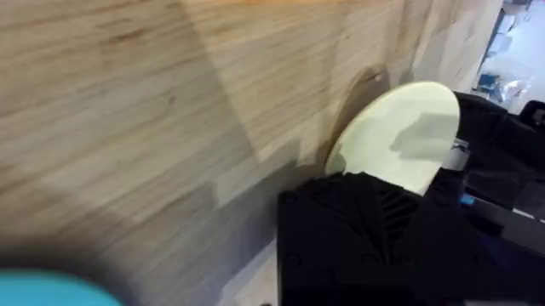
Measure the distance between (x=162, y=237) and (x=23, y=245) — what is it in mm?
40

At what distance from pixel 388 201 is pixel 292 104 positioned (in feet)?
0.247

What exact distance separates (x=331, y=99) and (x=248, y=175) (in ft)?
0.232

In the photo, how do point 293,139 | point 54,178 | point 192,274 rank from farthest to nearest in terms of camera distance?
1. point 293,139
2. point 192,274
3. point 54,178

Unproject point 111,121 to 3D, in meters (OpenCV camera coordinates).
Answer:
(-0.040, -0.009, 0.077)

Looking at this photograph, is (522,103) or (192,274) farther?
(522,103)

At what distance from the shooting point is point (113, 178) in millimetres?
83

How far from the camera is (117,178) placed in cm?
8.4

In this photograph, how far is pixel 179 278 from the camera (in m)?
0.120

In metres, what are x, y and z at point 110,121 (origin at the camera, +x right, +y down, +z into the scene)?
(-0.040, -0.009, 0.077)

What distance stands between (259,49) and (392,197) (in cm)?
10.7

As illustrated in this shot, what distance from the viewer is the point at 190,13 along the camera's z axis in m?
0.084

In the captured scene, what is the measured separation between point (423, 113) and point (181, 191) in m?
0.161

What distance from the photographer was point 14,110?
0.200 ft

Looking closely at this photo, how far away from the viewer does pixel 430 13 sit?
10.54 inches

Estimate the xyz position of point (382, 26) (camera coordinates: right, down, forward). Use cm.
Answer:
(7.0, -8.1, 19.4)

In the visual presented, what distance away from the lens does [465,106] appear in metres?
0.282

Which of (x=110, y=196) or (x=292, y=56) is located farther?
(x=292, y=56)

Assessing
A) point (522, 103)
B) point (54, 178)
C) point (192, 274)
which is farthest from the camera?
point (522, 103)

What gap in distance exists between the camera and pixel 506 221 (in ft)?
6.495

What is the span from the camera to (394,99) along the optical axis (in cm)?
18.3

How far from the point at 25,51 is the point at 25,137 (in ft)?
0.057
